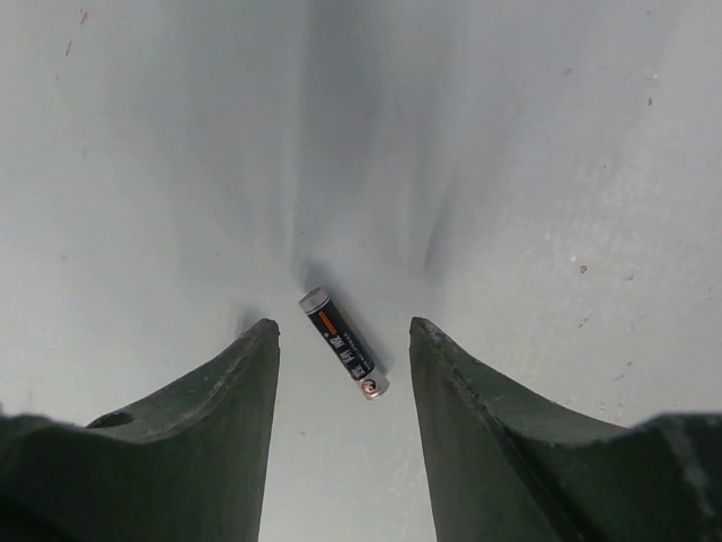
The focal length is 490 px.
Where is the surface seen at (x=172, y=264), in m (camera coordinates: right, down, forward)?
(-0.067, -0.002, 0.170)

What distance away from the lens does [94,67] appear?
0.15m

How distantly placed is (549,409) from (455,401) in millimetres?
16

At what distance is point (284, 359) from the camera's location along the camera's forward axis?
0.18 meters

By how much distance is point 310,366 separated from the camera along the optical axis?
176 mm

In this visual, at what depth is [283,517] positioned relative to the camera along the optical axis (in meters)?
0.20

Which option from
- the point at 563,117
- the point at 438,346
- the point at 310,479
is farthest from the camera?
the point at 310,479

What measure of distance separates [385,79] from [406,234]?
46mm

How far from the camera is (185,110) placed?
0.492 ft

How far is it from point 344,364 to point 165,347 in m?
0.07

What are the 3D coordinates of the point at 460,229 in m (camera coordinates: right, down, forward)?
(0.031, -0.013, 0.152)

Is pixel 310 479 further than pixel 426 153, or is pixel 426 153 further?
pixel 310 479

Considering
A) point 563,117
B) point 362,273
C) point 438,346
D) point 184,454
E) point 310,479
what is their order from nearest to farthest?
point 184,454 → point 438,346 → point 563,117 → point 362,273 → point 310,479

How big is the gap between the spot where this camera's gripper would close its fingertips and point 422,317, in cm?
2.9

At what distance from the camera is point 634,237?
0.14 metres

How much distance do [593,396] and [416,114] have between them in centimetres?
11.0

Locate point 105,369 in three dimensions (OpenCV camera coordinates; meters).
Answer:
(-0.102, 0.039, 0.190)

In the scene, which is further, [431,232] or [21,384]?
[21,384]

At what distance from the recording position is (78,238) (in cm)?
17.1

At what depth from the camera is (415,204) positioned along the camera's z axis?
15.1cm

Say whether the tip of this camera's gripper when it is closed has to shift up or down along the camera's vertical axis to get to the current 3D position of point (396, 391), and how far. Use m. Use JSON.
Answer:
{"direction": "down", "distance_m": 0.025}

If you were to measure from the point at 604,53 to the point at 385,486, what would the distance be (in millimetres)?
164

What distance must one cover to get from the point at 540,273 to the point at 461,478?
8.8cm

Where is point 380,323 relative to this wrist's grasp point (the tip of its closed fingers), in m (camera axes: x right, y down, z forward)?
(0.012, 0.000, 0.017)

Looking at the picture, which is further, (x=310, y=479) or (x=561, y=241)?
(x=310, y=479)

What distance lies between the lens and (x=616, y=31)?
12.8 centimetres

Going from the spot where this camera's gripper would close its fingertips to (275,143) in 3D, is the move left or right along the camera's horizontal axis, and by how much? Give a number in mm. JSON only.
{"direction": "left", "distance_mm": 21}
